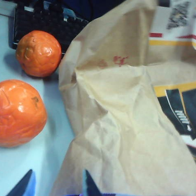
Q: Left or right of the gripper: the black keyboard seen at [48, 24]?
A: My answer: left.
Q: Robot self-check: advance 0.2 meters in gripper direction; still short of the black keyboard seen at [48, 24]? Return a boolean.
A: true
Q: vertical gripper-frame offset to the black keyboard seen at [48, 24] in meters?
A: Approximately 0.023 meters up.
